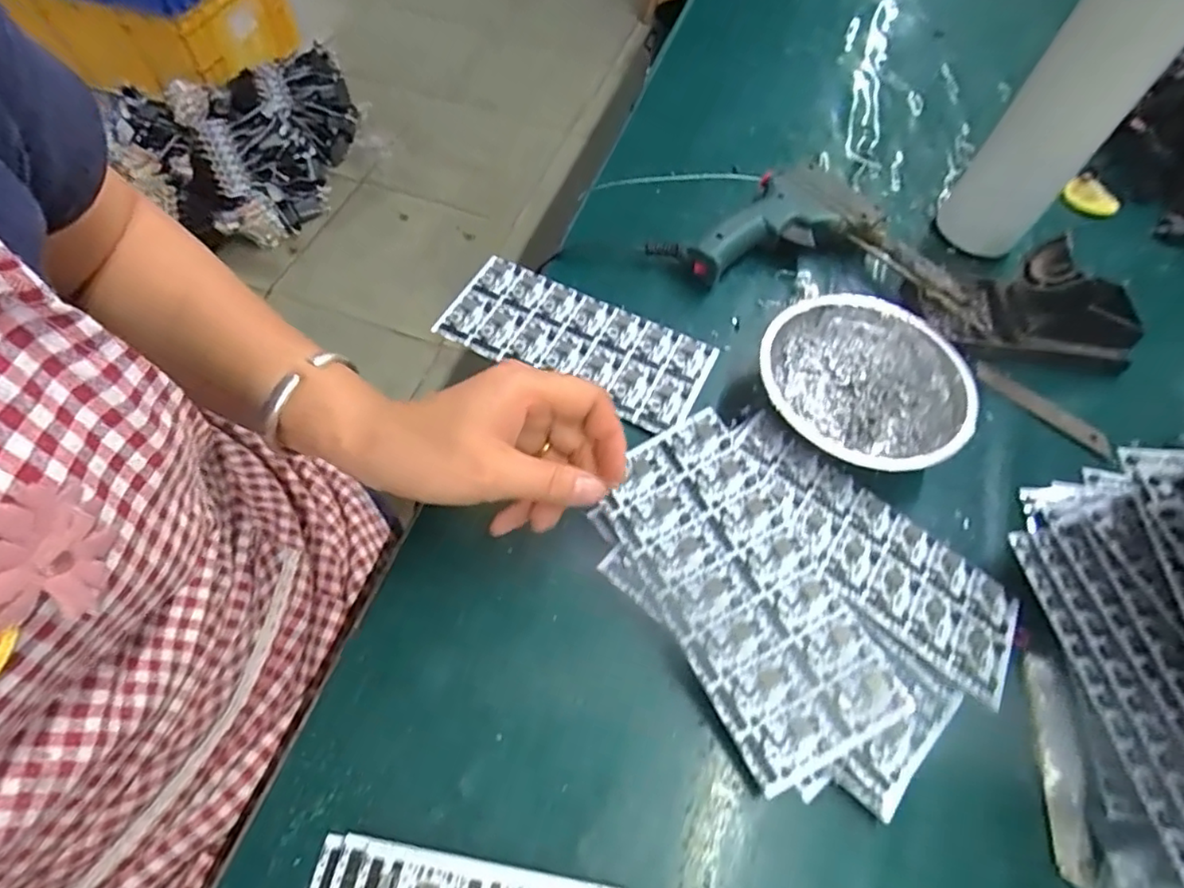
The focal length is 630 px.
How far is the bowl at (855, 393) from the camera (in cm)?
39.3
